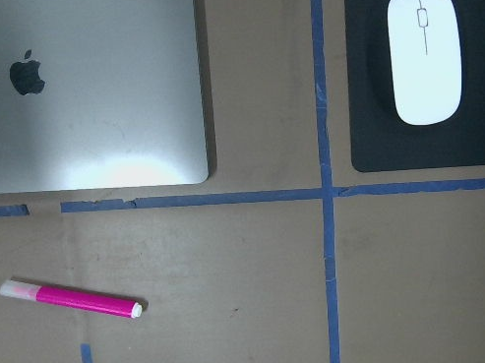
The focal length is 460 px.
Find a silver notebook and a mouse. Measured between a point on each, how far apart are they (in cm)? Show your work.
Silver notebook: pixel (98, 100), depth ≈ 40.4 cm
Mouse: pixel (424, 43), depth ≈ 37.8 cm
Offset across the image ≈ 28.4 cm
Depth offset = 40.4 − 37.8 = 2.6 cm
Total distance = √(offset across the image² + depth offset²) = √(28.4² + 2.6²) = 28.5 cm
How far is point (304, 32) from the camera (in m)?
0.399
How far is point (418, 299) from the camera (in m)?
0.443
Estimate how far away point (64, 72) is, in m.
0.400
